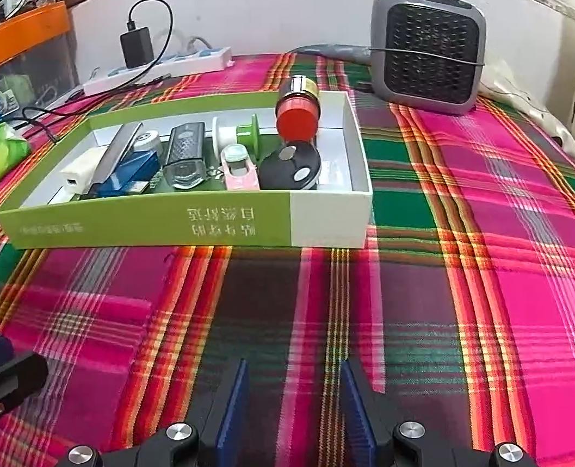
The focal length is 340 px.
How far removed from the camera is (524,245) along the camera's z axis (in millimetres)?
169

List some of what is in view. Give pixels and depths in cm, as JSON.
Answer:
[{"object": "red-capped bottle", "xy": [298, 109], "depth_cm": 20.1}, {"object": "plaid cloth", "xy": [512, 299], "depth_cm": 14.1}, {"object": "pink case", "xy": [238, 169], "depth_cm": 19.8}, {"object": "grey heater", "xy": [427, 57], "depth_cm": 27.6}, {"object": "green spool", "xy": [248, 131], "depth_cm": 21.8}, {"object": "white charger", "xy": [76, 177], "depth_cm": 21.4}]

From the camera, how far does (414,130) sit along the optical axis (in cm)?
27.5

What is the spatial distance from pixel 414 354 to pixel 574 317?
106 mm

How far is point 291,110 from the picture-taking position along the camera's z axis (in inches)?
7.95

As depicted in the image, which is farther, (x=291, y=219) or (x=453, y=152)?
(x=453, y=152)

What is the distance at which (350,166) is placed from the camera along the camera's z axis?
0.220 m

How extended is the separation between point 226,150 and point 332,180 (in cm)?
6.9

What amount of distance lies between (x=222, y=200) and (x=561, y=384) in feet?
0.598

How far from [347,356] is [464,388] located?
0.052m

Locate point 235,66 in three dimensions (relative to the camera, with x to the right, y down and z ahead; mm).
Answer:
(-79, -264, 474)

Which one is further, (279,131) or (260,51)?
(260,51)

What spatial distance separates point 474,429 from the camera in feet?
0.318

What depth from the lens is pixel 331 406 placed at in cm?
11.1

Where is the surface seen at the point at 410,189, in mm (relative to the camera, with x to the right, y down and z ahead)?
(80, -31, 209)

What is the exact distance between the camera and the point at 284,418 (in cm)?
10.8

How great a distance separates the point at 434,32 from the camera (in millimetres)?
259

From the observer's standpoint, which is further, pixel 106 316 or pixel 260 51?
pixel 260 51
